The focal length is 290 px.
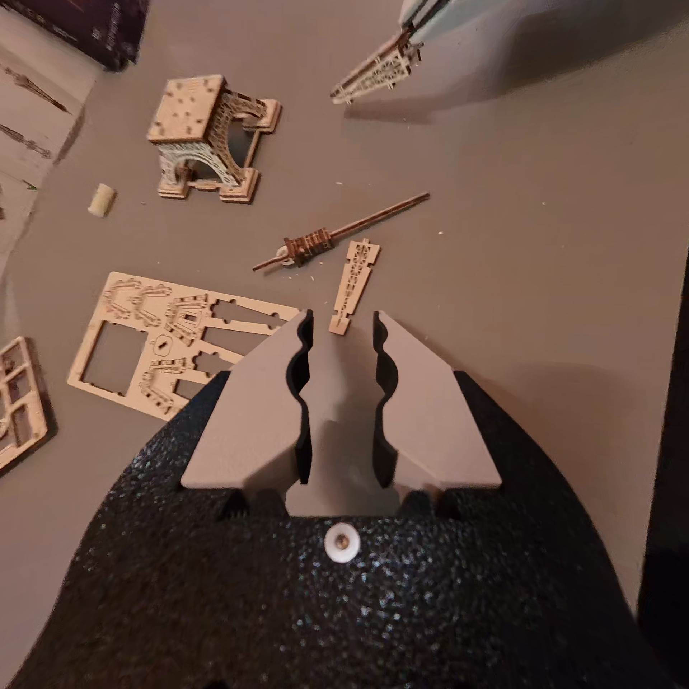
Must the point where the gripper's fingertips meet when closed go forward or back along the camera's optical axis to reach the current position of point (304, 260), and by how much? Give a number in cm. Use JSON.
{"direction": "forward", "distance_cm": 3.6}

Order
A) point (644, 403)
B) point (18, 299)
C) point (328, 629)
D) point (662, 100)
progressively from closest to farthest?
1. point (328, 629)
2. point (644, 403)
3. point (662, 100)
4. point (18, 299)

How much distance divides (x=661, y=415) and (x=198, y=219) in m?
0.296

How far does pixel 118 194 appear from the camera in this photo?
0.245m

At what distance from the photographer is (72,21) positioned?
0.811 ft

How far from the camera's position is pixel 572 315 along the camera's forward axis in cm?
14.7

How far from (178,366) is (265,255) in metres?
0.096

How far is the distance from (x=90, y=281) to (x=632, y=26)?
0.400m

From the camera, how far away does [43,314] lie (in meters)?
0.237

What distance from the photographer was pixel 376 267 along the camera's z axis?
0.177 metres

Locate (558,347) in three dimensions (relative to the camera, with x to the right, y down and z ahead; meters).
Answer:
(0.108, 0.002, 0.145)

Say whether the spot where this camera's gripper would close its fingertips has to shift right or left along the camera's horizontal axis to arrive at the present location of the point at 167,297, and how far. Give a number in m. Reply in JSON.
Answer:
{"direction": "left", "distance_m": 0.128}

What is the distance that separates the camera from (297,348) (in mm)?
106

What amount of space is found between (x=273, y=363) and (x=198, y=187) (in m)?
0.196

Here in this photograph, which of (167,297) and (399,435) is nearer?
(399,435)

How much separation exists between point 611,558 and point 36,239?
17.83 inches

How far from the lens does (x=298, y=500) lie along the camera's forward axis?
16.1cm

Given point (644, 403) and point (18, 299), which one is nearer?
point (644, 403)

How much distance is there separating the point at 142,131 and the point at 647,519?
42.4cm

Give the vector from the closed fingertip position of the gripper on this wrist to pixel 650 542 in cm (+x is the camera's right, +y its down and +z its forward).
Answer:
(17.9, 13.0, 1.6)

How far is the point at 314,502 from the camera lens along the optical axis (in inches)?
6.26

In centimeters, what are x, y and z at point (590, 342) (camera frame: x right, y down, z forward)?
(12.1, -0.1, 14.2)

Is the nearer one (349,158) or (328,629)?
(328,629)

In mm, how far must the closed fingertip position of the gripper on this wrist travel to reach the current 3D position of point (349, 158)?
121

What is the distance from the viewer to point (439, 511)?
0.212 feet

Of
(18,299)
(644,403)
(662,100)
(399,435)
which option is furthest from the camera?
(18,299)

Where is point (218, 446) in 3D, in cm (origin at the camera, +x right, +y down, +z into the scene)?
(-3.1, 2.5, 7.1)
